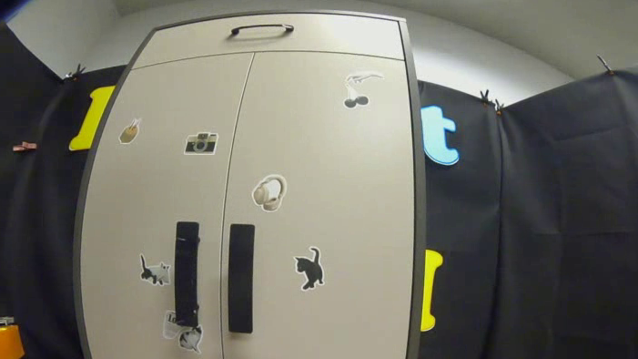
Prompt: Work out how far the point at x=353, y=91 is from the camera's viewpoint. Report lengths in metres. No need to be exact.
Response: 0.41 metres

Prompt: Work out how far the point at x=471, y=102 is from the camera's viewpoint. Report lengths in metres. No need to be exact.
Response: 1.22 metres

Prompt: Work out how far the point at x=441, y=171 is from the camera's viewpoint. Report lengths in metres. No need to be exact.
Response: 1.04 metres

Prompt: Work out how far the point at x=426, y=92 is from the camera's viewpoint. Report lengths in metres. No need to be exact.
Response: 1.18 metres

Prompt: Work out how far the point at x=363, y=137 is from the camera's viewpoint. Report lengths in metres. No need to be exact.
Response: 0.38 metres

